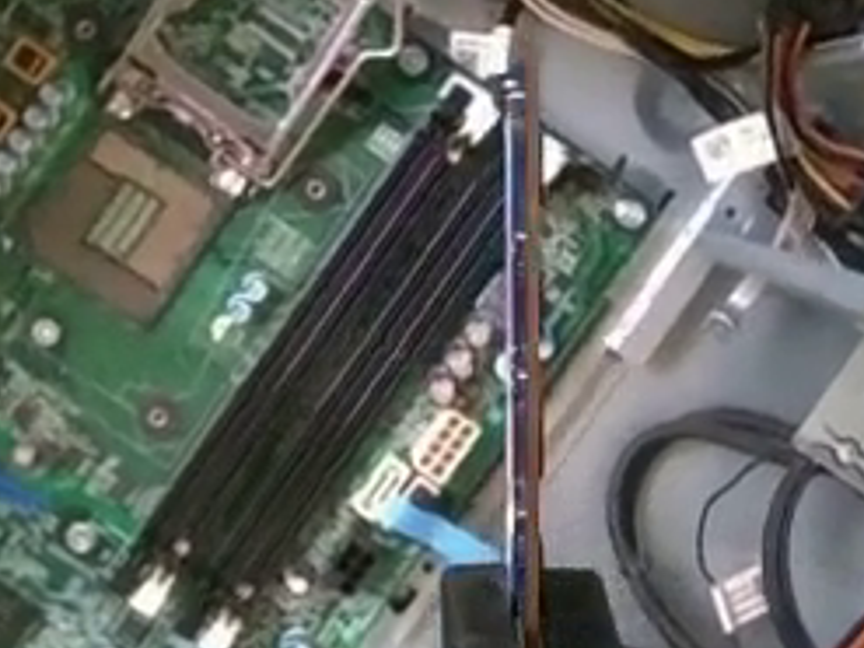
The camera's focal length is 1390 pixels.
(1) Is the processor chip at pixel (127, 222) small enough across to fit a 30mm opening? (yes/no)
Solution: no
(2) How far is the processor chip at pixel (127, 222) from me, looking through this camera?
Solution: 37.0cm
